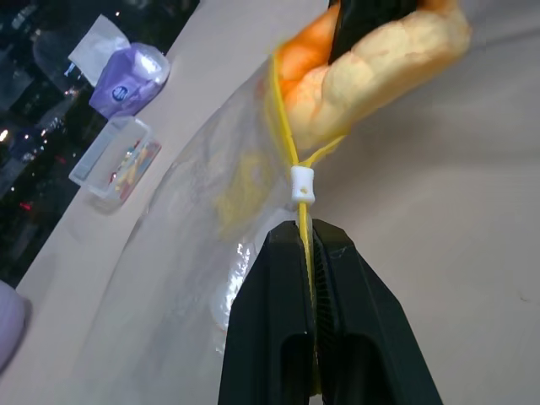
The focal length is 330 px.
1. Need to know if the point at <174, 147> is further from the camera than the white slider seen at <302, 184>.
yes
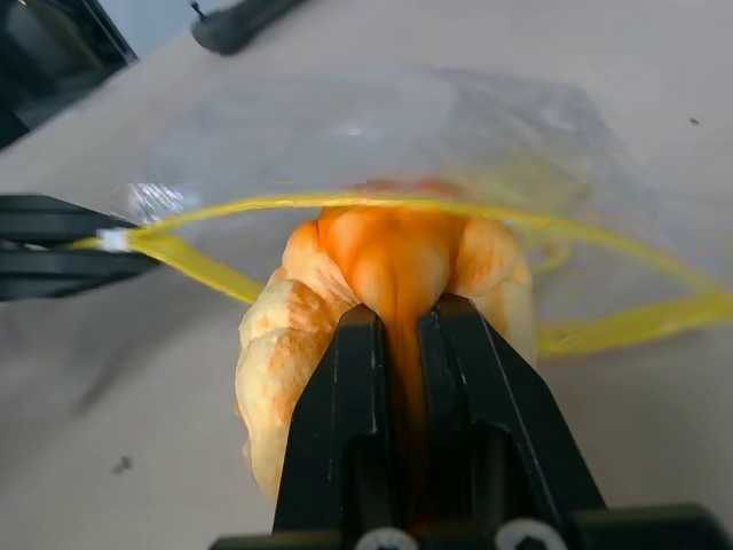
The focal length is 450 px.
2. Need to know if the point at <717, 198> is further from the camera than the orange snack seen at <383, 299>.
yes
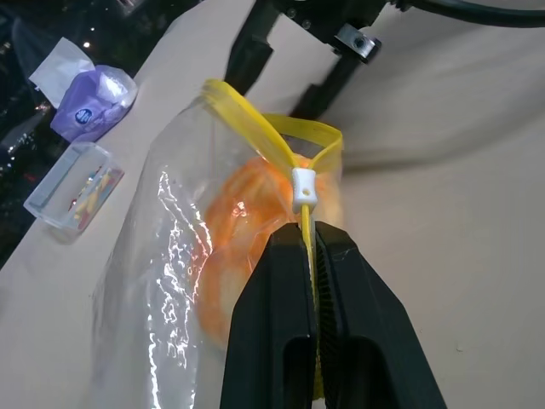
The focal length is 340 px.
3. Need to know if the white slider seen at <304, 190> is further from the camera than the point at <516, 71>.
no
